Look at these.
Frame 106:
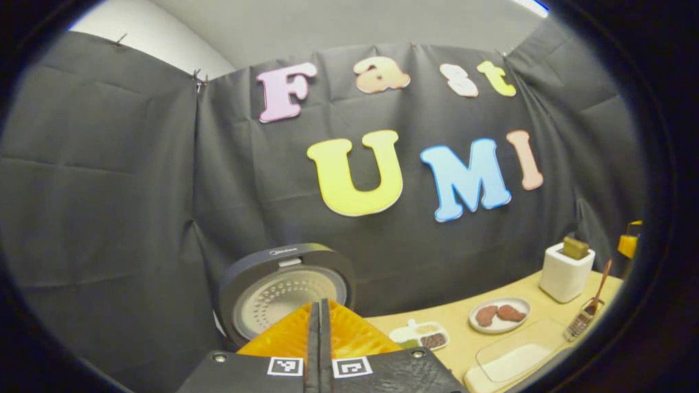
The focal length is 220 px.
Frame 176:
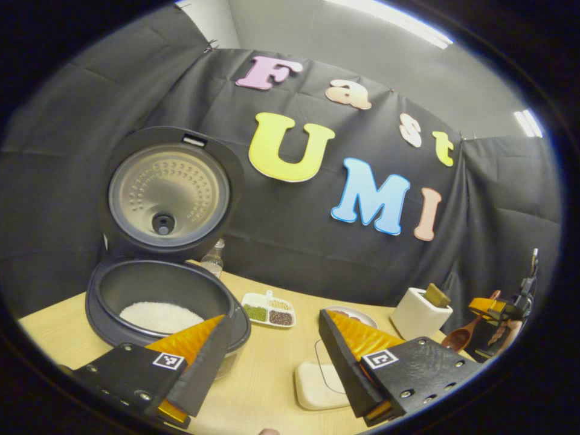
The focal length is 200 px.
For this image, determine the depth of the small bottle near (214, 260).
roughly 50.4 cm

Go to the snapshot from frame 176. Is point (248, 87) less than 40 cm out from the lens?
no

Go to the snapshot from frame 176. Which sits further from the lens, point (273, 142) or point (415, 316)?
point (273, 142)

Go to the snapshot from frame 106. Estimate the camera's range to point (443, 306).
roughly 71.3 cm

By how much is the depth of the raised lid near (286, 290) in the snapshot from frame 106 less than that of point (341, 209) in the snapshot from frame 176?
51.4 cm

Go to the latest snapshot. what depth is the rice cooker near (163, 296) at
roughly 31.1 cm

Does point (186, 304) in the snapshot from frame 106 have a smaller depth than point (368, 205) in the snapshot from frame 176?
yes

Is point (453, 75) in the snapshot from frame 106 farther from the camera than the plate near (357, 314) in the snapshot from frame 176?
yes

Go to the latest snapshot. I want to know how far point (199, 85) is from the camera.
roughly 67.5 cm

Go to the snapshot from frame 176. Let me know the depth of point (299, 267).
roughly 80.8 cm

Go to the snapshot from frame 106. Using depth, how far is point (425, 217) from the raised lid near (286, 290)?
roughly 61.5 cm

